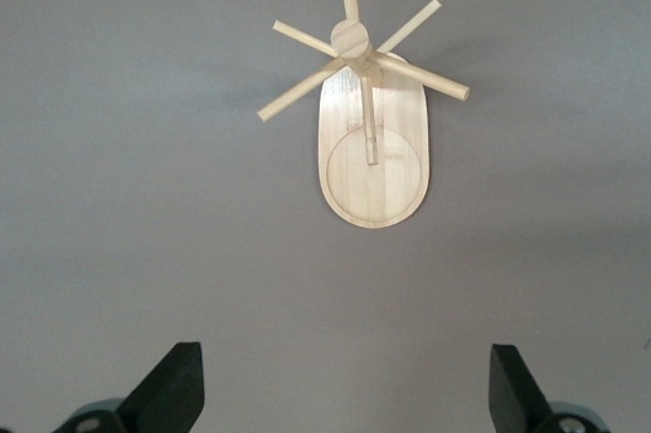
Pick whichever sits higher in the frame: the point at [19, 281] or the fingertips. the point at [19, 281]
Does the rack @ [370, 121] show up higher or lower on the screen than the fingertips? higher
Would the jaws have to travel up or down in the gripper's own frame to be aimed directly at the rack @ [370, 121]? up
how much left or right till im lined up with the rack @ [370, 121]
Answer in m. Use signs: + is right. +0.004
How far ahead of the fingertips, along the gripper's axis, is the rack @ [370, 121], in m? 0.295
